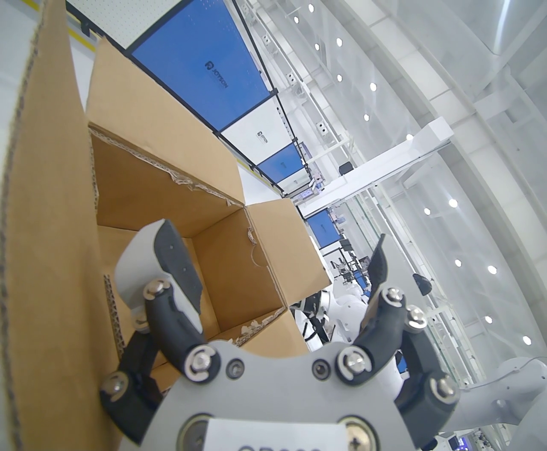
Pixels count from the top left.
Does the spot at (190, 210) lie farther from the camera than the spot at (412, 88)? Format: JSON
Answer:
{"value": false}
Note to self: check how much farther the spot at (354, 152) is from the camera than the spot at (257, 409). Answer in feet. Roughly is fine. Format: JSON
Answer:
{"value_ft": 21}
Along the viewing direction, how far away is the spot at (202, 51) in feet? Roughly is fine. Format: JSON
Answer:
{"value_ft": 6}
Say the depth of the spot at (456, 55). Answer in feet. Roughly is fine. Format: JSON
Answer:
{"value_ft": 12}
Estimate the distance that separates the spot at (456, 55) and the spot at (257, 409). Answer in feet. Roughly is fine. Format: JSON
Answer:
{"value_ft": 21}
